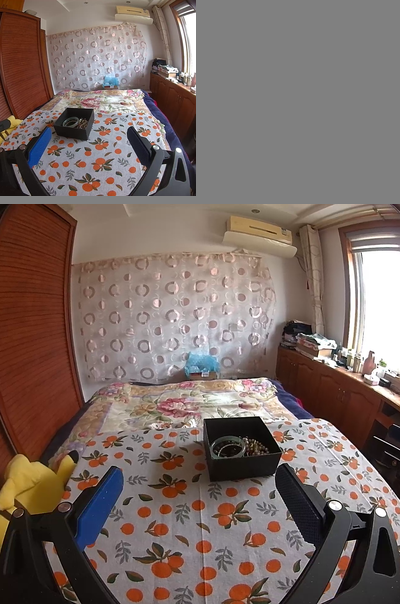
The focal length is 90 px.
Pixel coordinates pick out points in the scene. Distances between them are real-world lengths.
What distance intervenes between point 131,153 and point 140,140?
21.4cm

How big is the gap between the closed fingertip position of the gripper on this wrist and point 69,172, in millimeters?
183

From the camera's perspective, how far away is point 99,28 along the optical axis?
5.440ft

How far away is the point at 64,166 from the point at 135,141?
9.19 inches

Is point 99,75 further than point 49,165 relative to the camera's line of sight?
Yes

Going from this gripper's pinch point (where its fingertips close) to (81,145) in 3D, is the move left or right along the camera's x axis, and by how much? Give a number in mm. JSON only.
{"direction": "left", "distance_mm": 44}

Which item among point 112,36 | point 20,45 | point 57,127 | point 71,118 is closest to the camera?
point 57,127

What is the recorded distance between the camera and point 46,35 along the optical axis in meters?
1.753

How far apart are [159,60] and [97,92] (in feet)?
5.169

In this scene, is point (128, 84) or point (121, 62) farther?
point (128, 84)

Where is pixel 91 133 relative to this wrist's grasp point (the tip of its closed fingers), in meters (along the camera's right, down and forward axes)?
(-0.010, 0.092, 0.206)

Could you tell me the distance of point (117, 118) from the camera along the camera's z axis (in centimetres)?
40.7

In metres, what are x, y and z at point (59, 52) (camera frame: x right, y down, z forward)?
(-0.913, -1.131, 1.937)

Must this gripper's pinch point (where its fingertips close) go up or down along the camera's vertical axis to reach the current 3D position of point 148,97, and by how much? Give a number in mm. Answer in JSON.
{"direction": "up", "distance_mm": 56}

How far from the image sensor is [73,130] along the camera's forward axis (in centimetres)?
28.7

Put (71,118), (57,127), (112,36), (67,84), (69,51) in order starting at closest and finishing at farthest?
(57,127), (71,118), (112,36), (69,51), (67,84)

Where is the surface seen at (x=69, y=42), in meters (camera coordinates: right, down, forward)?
(-0.638, -1.320, 1.832)

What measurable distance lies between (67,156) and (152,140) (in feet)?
0.968

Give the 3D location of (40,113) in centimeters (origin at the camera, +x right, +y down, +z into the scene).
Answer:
(-34.0, 8.9, 47.8)

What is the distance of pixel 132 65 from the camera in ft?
6.279

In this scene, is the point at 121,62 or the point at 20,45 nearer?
the point at 20,45

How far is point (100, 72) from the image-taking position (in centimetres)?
209.8

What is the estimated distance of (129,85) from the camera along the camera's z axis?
2.093m

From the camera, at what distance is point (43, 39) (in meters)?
1.643

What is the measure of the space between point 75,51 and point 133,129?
2207 millimetres

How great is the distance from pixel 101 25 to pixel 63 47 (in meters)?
1.031

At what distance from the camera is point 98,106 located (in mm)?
1094
